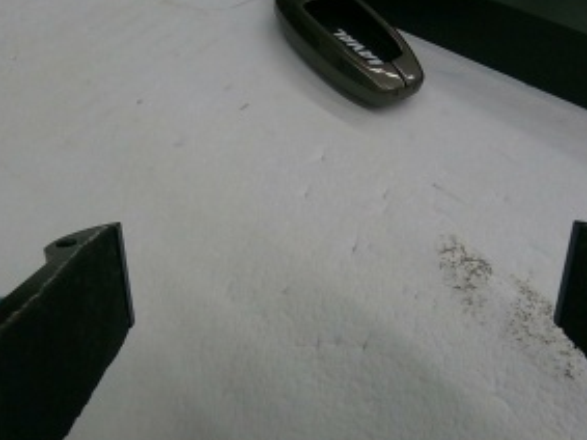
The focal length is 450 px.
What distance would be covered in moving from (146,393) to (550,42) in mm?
203

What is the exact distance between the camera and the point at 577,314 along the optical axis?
0.293 feet

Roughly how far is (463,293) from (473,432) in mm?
41

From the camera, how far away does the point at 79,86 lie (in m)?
0.192

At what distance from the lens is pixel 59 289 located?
6.8 cm

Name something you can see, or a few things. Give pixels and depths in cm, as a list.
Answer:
- fob (347,44): 19.1 cm

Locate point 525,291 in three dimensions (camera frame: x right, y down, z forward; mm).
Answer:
(73, 23, 142)

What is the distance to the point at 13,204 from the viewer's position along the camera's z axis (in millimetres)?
154

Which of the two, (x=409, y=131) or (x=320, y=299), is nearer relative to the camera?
(x=320, y=299)

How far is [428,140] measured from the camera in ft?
0.593

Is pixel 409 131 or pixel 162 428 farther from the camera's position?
pixel 409 131

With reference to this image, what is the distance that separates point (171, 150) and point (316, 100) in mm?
65

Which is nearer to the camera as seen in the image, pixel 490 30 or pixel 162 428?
pixel 162 428

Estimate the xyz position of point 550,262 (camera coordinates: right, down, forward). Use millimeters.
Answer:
(85, 14, 148)

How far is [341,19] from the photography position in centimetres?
20.3

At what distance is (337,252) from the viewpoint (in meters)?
0.148

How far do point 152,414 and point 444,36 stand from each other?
20.2cm

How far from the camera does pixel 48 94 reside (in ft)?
0.616
